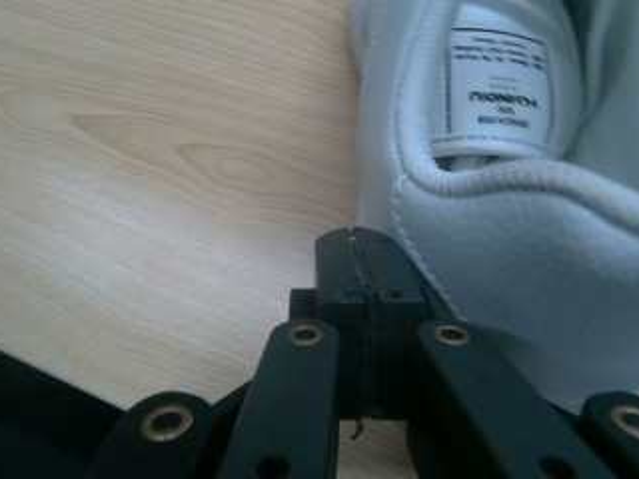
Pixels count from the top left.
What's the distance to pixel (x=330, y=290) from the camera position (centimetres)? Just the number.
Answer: 9
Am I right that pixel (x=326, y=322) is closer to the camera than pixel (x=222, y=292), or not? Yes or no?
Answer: yes
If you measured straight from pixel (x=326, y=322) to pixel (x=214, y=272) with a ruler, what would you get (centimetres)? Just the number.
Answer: 10
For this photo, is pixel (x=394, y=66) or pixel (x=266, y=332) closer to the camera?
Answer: pixel (x=394, y=66)
